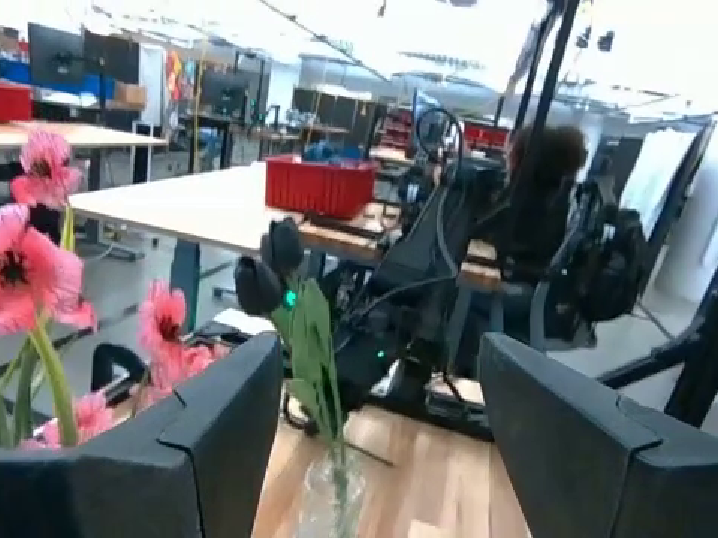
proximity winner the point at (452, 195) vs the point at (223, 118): the point at (452, 195)
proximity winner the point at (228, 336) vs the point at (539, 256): the point at (228, 336)
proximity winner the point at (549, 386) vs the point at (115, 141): the point at (549, 386)
